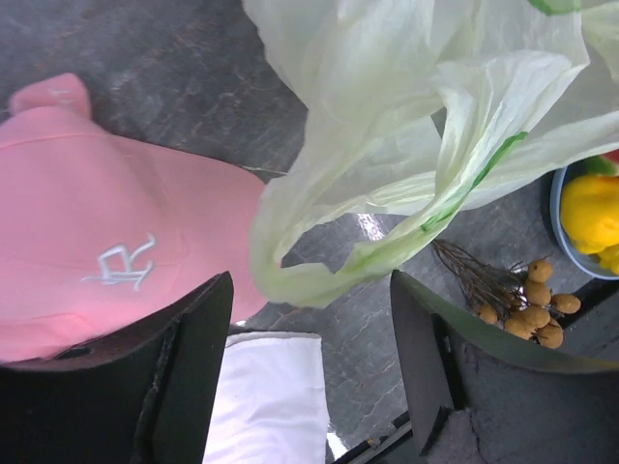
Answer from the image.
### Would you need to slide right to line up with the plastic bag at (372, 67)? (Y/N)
Y

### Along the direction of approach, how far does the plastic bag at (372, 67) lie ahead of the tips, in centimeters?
approx. 12.2 centimeters

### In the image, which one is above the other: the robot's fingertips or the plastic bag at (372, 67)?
the plastic bag at (372, 67)

